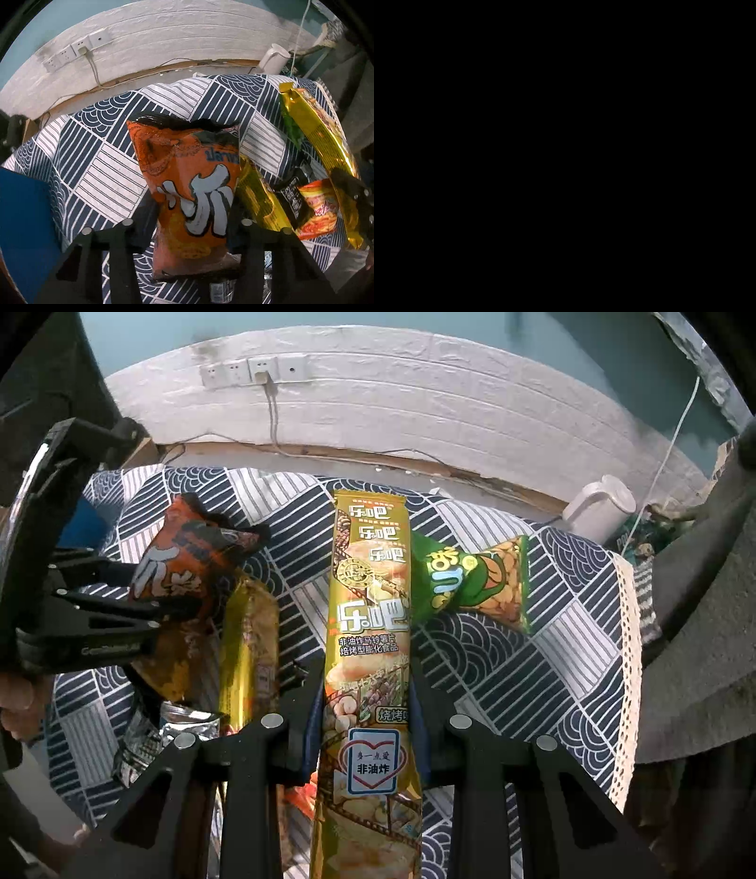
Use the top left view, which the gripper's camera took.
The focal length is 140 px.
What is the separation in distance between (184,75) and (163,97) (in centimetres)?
59.4

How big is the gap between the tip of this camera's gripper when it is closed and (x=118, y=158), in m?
0.085

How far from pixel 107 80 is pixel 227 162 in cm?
75.8

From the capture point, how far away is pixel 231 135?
10.4cm

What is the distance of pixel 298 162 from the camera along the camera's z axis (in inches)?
6.19

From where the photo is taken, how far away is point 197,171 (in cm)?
8.3

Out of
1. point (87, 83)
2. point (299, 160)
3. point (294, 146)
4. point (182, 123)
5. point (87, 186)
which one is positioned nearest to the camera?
point (182, 123)

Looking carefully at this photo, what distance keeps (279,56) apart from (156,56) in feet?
2.017

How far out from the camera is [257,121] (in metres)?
0.184

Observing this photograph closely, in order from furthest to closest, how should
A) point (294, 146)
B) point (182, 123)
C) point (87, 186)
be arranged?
point (294, 146), point (87, 186), point (182, 123)

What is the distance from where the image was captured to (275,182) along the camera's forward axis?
0.173 meters

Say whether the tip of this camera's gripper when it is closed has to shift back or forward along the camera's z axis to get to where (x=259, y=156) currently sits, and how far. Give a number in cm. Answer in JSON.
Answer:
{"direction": "forward", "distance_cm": 4.8}

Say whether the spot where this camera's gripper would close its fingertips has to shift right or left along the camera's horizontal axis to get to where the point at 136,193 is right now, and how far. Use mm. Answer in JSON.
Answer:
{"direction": "left", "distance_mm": 53}

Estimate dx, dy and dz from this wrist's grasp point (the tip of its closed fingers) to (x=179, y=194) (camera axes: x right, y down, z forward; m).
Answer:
(-0.004, -0.012, -0.047)

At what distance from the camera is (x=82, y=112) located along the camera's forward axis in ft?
0.483

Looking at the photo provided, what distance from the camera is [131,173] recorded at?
14.9 cm

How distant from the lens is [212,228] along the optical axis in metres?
0.076

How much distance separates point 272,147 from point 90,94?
82.6 cm

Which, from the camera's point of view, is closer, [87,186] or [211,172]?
[211,172]

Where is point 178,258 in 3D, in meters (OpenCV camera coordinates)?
(-0.005, 0.065, 0.076)

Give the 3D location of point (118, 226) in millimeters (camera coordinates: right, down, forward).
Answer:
(-39, 39, 69)

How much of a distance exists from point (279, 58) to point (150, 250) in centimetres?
86.2

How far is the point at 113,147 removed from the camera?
5.89 inches

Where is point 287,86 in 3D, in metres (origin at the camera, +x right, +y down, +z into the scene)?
(0.100, -0.071, 0.103)

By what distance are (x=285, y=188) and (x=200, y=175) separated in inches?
5.49

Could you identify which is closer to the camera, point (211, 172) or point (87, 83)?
point (211, 172)

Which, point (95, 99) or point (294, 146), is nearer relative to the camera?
point (294, 146)
